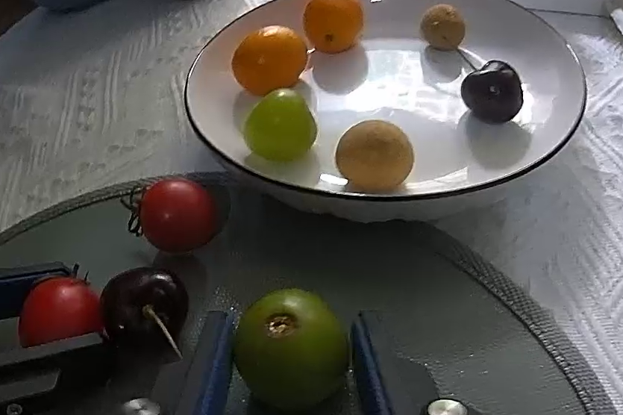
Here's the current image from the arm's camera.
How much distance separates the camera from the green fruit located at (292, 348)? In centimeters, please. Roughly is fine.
11 cm
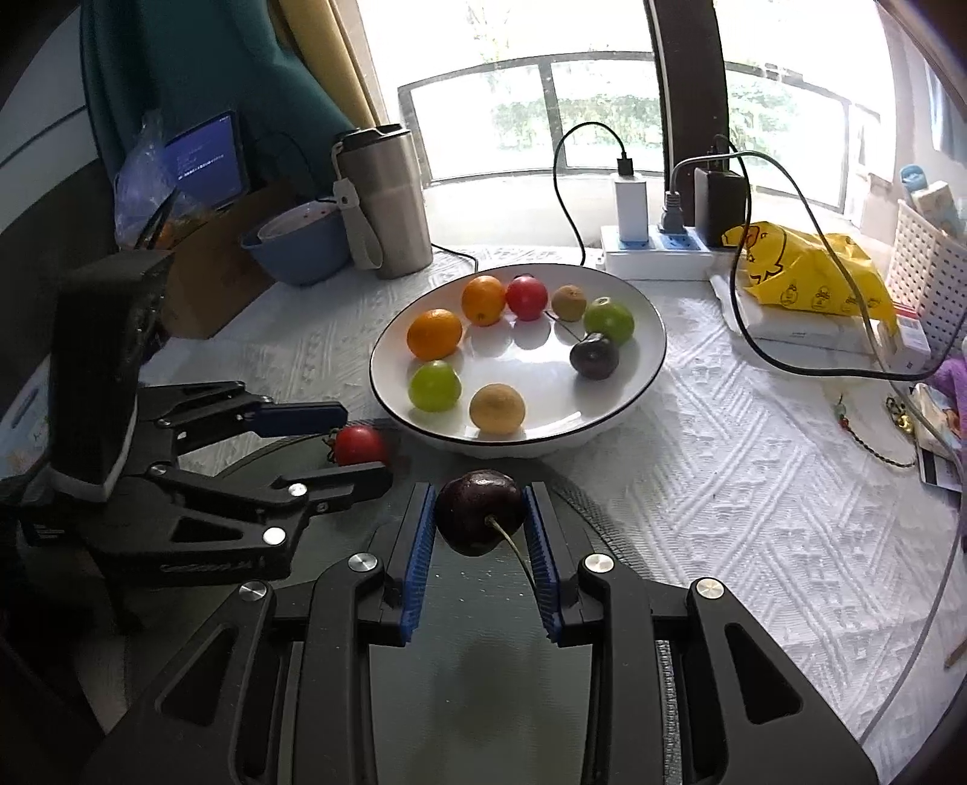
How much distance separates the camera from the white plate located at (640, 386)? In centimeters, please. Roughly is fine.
16 cm
